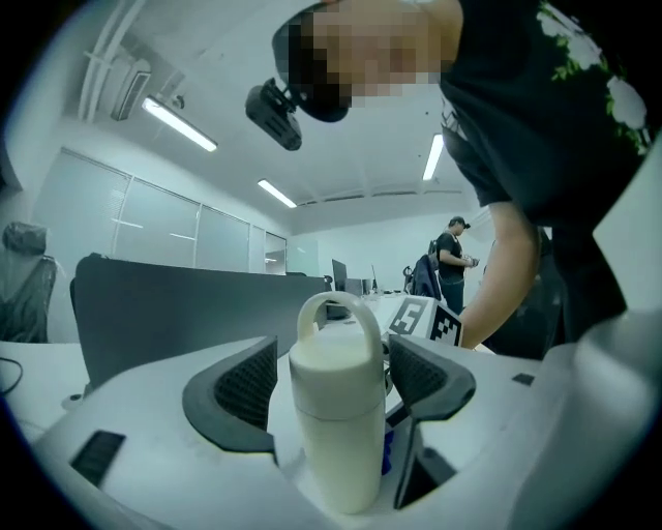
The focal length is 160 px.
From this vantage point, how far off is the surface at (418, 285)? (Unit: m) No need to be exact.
1.30 metres.
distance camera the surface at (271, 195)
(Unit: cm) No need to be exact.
376 centimetres.
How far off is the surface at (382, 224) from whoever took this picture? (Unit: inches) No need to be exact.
156 inches.
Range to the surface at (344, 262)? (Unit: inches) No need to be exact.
161 inches.
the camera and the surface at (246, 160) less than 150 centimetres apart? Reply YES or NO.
NO.
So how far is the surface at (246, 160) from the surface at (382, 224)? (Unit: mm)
3548 millimetres.
